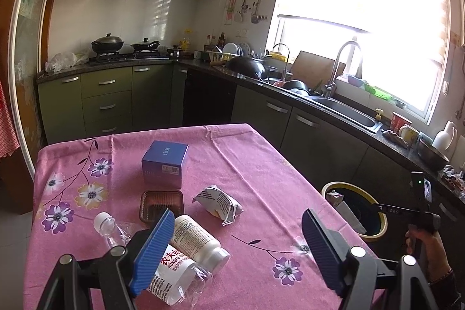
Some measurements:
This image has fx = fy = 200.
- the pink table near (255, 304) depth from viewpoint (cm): 20.4
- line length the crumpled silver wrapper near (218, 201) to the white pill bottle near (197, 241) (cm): 10.0
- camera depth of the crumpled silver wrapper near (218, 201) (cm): 31.8
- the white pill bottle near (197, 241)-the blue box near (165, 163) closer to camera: white pill bottle
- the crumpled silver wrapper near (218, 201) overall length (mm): 70
